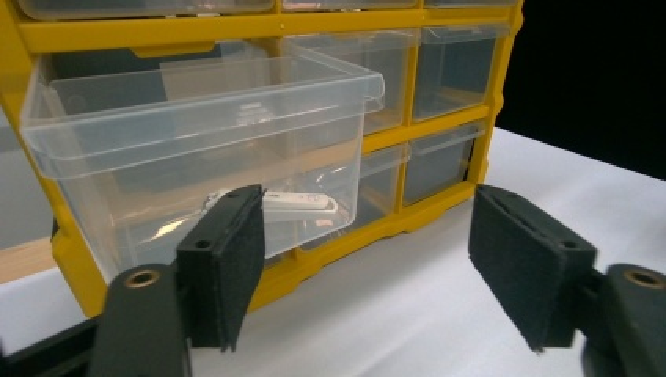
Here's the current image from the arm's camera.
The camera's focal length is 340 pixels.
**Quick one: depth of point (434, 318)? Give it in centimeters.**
27.5 centimeters

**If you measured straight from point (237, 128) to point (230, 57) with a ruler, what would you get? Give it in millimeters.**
103 millimeters

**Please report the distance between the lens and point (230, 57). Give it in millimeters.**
198 millimeters

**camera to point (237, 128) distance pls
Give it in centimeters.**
11.6 centimeters

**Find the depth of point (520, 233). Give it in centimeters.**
8.0 centimeters

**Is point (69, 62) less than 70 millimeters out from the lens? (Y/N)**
N

